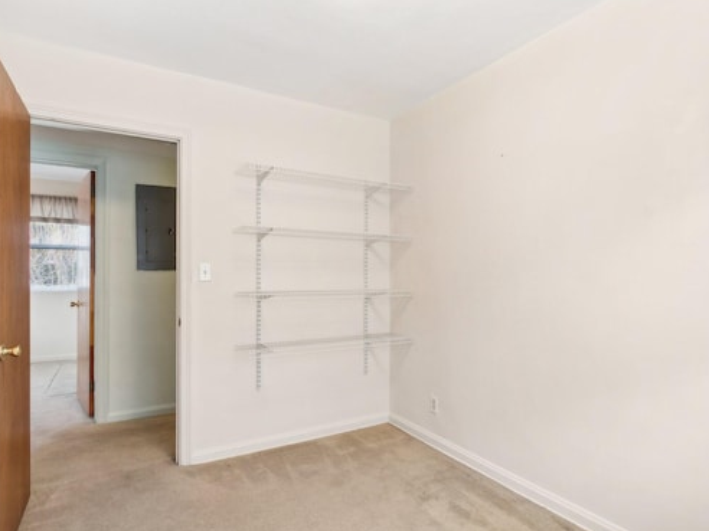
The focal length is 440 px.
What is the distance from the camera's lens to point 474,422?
2.72 m

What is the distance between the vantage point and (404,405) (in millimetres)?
3401

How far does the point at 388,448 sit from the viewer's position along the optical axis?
120 inches

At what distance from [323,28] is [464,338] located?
197 centimetres

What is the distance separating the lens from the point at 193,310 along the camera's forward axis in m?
2.91

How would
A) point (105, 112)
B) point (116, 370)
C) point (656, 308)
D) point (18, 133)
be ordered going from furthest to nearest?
point (116, 370) > point (105, 112) > point (18, 133) > point (656, 308)

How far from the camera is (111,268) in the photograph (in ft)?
12.6

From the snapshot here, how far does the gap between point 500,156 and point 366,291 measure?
141 centimetres

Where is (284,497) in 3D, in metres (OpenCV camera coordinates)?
(-0.38, 1.27, 2.41)

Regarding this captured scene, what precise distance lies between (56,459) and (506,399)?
2912 millimetres

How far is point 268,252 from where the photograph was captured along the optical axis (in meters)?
3.15

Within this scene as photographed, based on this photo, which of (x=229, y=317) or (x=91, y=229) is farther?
(x=91, y=229)

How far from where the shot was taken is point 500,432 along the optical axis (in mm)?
2527

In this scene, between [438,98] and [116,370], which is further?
[116,370]

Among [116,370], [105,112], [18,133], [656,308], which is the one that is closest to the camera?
[656,308]

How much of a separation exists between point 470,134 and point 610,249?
48.3 inches

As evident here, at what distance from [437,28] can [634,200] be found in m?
1.30

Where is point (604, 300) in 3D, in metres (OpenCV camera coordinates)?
(1.17, 0.16, 1.97)

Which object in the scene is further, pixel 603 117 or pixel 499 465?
pixel 499 465

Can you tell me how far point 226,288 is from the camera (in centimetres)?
300

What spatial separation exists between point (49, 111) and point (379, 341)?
8.14 feet

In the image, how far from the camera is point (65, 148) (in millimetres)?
3743

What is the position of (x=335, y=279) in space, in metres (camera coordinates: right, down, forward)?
(-0.14, 0.11, 3.39)
